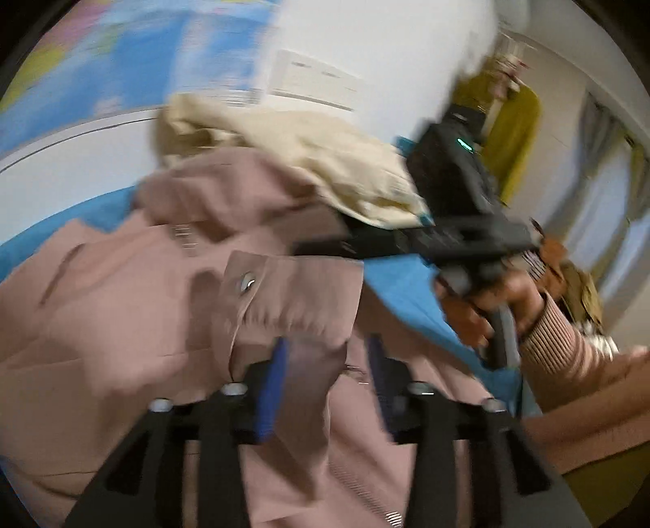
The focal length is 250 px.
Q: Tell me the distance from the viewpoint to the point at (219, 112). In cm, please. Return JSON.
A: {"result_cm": 23}
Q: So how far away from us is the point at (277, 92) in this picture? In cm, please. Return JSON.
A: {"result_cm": 33}
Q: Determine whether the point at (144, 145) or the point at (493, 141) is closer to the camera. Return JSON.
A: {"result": "point at (144, 145)"}
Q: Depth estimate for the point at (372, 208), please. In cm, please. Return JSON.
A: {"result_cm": 31}
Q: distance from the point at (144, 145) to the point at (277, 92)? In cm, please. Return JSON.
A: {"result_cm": 23}
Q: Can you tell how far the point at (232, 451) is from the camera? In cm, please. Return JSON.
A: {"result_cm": 5}
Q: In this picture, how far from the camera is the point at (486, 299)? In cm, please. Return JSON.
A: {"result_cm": 16}
